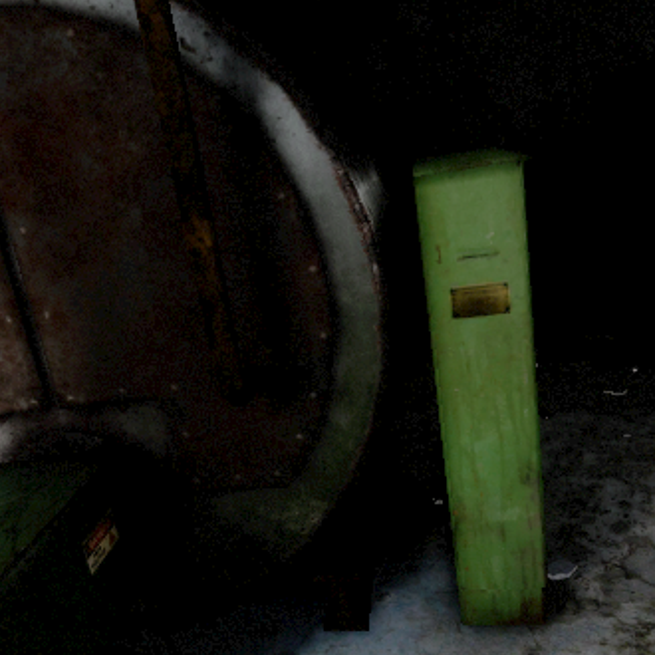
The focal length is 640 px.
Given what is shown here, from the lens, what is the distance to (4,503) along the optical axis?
2.87 m

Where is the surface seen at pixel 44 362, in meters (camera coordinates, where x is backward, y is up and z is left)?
(-3.35, -0.19, 1.50)

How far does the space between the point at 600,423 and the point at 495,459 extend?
9.08 feet

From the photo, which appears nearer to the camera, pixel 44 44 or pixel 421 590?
pixel 44 44

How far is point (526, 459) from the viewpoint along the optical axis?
10.4ft

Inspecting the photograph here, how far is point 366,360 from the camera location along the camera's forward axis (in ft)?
10.2

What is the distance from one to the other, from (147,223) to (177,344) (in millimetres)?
610

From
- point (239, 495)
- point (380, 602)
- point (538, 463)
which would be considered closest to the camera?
point (538, 463)

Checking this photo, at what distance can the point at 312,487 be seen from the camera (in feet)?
11.0

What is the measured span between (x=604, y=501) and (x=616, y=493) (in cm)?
14

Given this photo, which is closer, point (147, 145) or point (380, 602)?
point (147, 145)

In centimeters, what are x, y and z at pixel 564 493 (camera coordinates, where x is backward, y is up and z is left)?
(-458, -120, -171)

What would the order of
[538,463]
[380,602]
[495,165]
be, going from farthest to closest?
[380,602]
[538,463]
[495,165]

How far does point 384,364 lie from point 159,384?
45.4 inches

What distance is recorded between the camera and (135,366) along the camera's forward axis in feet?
10.6

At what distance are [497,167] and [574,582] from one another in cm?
247

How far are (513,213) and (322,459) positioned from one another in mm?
1539

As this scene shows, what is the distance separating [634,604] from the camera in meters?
3.48

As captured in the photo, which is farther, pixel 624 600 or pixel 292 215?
pixel 624 600

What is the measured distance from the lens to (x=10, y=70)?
289cm

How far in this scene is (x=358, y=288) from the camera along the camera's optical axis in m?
3.01

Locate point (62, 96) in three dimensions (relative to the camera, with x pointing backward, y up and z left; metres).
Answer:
(-2.89, 1.05, 1.20)

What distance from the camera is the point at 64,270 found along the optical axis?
10.3 ft
